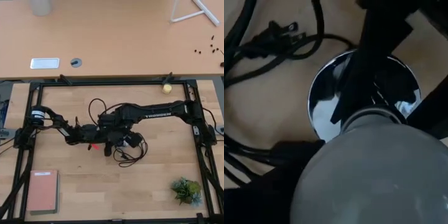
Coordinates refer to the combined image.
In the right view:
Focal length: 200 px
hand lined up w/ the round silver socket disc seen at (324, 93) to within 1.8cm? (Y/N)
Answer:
N.
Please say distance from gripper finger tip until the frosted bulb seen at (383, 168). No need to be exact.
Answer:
Approximately 6cm.
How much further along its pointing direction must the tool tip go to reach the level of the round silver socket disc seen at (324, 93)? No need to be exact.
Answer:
Approximately 7cm.
